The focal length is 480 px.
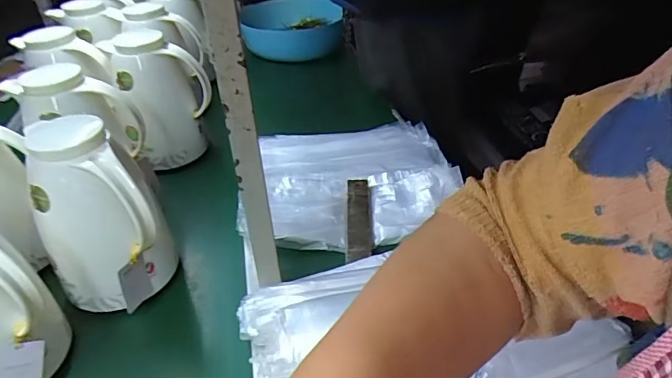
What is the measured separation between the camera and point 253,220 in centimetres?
57.5

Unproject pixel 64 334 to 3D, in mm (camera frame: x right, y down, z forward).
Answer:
(-355, 191, 625)

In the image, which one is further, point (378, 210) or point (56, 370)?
point (378, 210)

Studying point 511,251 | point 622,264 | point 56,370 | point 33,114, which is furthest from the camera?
point 33,114

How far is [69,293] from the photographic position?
25.97 inches

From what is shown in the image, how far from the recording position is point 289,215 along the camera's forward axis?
0.771m

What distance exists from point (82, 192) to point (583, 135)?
545mm

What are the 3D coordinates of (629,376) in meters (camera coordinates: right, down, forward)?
(0.171, 0.110, 0.278)

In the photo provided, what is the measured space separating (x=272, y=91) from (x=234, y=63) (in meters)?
0.828

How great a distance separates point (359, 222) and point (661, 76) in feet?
1.849

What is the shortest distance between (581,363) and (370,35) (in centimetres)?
81.6

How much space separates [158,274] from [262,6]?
1.208 meters

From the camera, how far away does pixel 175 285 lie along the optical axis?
72.1 cm

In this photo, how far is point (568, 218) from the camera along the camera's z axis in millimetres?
265

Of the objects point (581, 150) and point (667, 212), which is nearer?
point (667, 212)

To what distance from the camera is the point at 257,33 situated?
4.649 feet

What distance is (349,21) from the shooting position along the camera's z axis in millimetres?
1191

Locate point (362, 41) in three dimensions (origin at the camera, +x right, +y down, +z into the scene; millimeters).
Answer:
(59, -337, 1089)

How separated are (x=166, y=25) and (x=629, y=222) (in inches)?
40.45

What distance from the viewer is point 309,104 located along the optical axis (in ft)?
4.272

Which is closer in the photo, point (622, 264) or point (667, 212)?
point (667, 212)

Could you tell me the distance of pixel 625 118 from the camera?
254 millimetres

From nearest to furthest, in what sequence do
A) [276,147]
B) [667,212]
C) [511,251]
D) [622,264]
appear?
[667,212] < [622,264] < [511,251] < [276,147]
